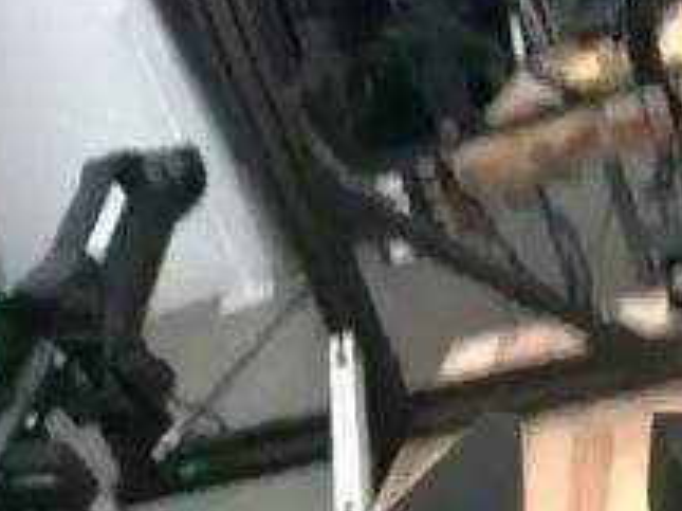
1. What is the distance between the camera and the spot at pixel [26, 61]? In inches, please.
It's roughly 189.9 inches from the lens.
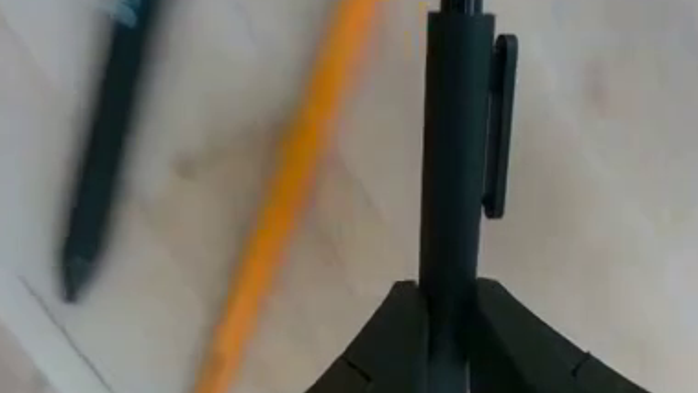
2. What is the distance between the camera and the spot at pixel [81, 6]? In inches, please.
It's roughly 5.2 inches from the lens.
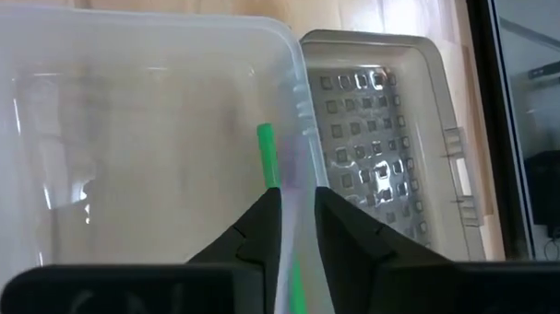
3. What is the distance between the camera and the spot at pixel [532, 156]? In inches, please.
It's roughly 87.3 inches from the lens.
